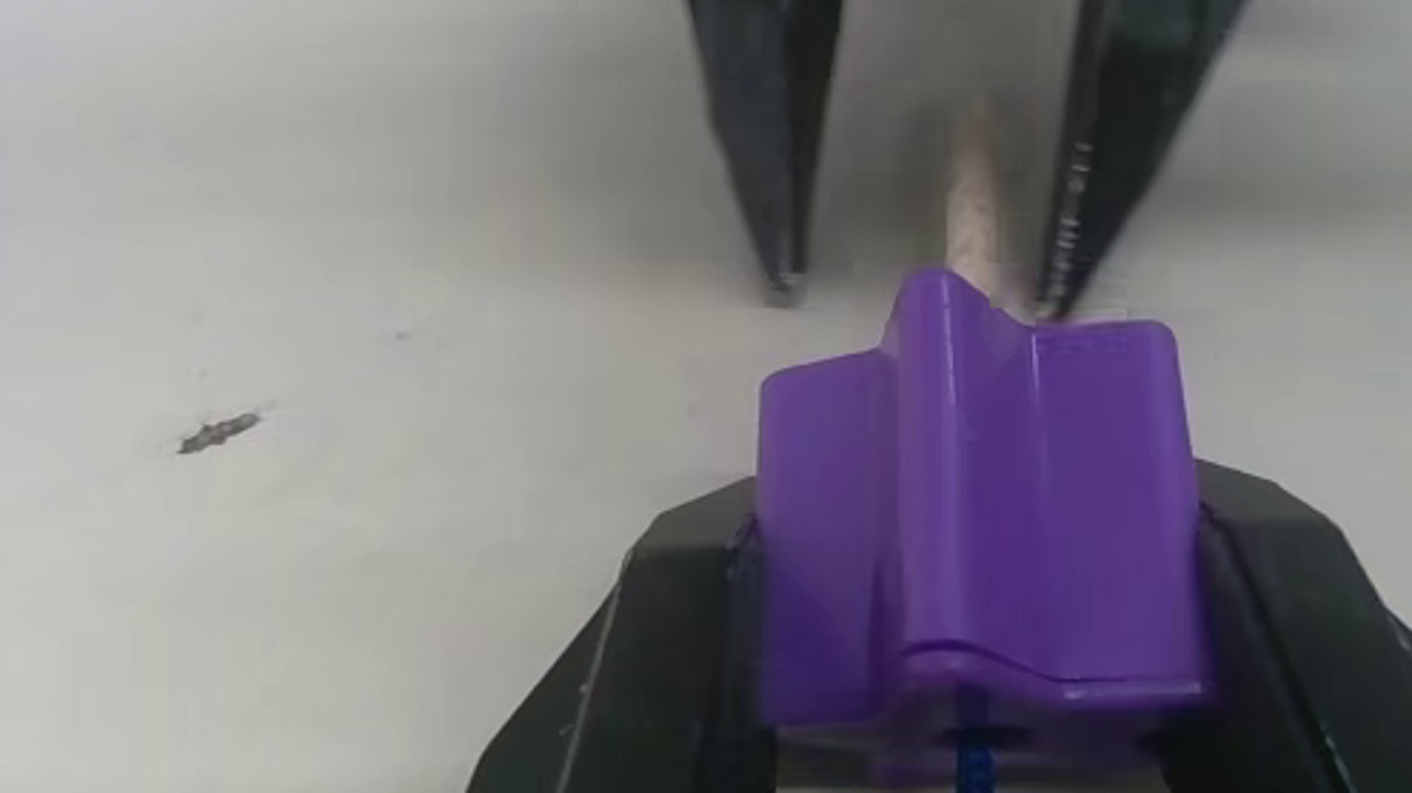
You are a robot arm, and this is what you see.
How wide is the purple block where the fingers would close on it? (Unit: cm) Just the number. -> 3.1
